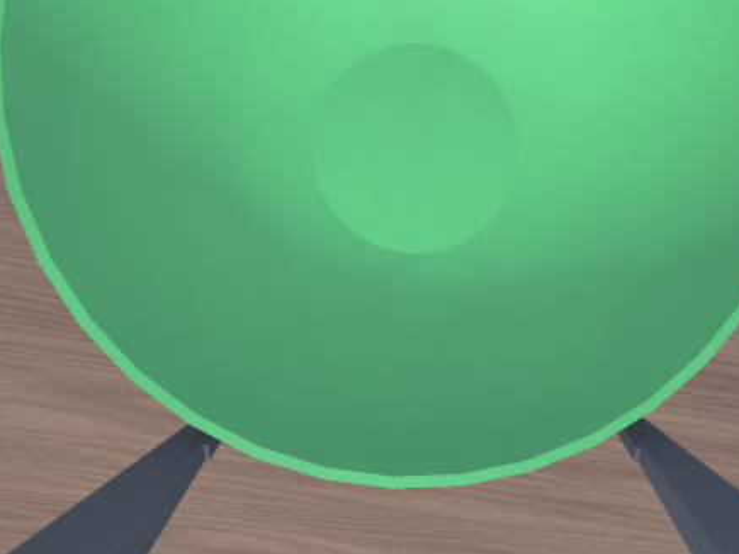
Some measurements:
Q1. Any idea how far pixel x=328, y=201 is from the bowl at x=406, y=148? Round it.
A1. 4 centimeters.

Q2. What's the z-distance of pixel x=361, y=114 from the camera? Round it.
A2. 20 centimeters.

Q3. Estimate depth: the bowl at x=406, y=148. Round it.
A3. 20 centimeters.

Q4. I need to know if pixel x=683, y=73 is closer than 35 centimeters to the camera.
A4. Yes.

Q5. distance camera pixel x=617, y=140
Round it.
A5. 17 centimeters.

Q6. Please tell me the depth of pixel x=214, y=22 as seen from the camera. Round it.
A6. 18 centimeters.

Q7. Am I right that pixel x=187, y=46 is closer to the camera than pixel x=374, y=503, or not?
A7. Yes.

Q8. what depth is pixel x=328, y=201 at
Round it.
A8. 20 centimeters.

